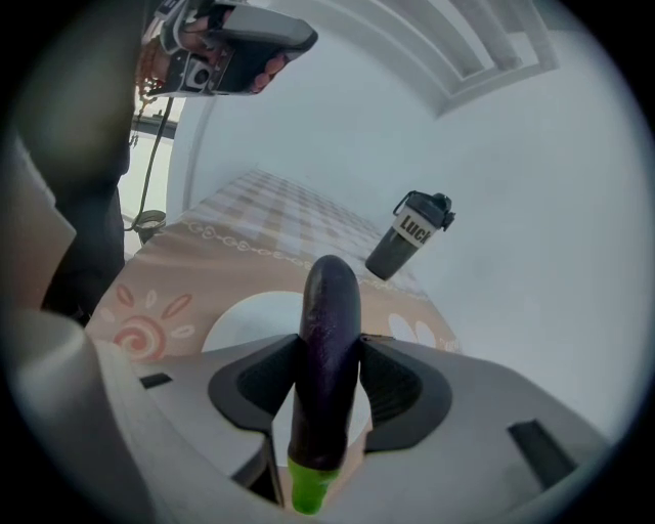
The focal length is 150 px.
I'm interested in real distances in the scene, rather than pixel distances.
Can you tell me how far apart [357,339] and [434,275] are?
480mm

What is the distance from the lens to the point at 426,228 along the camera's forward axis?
0.861ft

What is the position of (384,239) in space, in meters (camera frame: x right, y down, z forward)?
(0.125, -0.044, 0.328)

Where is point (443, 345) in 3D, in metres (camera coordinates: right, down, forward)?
(0.257, 0.190, 0.269)

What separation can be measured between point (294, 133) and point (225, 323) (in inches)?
29.11

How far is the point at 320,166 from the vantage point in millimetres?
647

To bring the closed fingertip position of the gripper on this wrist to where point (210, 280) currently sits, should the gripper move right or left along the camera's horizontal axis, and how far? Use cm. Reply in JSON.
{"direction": "left", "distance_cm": 11.7}

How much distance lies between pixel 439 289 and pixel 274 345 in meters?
0.51

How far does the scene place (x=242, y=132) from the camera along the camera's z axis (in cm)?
49.8

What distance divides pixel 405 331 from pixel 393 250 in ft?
0.53

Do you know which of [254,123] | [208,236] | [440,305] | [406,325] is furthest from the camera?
[254,123]

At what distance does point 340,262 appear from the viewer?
12.7 centimetres

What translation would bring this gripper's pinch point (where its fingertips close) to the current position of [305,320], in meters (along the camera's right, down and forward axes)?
(-0.009, -0.008, 0.002)

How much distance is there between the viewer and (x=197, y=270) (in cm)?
13.8

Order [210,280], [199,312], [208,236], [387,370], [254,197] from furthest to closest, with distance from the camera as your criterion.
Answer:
1. [254,197]
2. [208,236]
3. [210,280]
4. [199,312]
5. [387,370]

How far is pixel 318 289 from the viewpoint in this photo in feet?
0.37

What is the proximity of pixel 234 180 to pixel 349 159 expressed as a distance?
52.1 cm

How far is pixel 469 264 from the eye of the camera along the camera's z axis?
1.163ft

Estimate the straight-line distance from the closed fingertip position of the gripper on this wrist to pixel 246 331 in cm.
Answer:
6.6

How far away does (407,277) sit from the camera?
0.46m

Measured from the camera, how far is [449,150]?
1.560 ft

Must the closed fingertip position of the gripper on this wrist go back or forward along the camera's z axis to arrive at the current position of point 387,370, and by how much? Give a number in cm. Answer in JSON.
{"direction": "back", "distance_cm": 3.3}

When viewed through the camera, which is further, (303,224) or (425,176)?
(425,176)

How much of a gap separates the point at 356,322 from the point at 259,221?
0.25 meters

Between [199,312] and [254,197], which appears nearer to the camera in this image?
[199,312]

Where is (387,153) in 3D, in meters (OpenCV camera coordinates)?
(0.293, -0.526, 0.645)

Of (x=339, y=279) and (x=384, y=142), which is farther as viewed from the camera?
(x=384, y=142)
